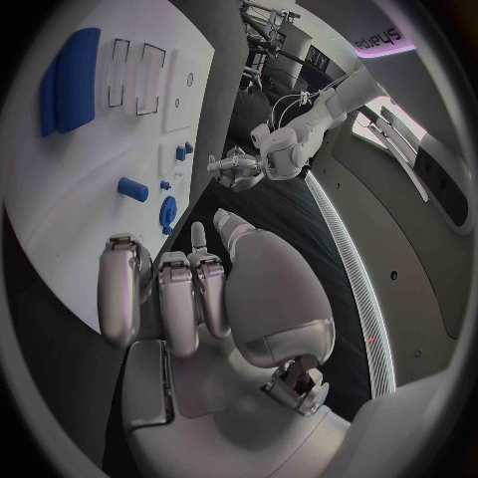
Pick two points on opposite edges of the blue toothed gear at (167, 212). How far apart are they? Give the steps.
Physical size ≈ 7.5 cm
Edge pixels: (163, 233), (171, 197)
Apparent size = √((171 − 163)² + (233 − 197)²) = 37 px
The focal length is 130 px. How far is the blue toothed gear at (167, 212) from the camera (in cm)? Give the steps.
Depth = focal length × physical size / apparent size = 130 × 7.5 / 37 = 26.4 cm
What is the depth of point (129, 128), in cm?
11.2
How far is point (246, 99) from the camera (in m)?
1.04
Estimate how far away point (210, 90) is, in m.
0.29
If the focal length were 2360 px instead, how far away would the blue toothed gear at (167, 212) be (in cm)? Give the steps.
Depth = focal length × physical size / apparent size = 2360 × 7.5 / 37 = 478.4 cm
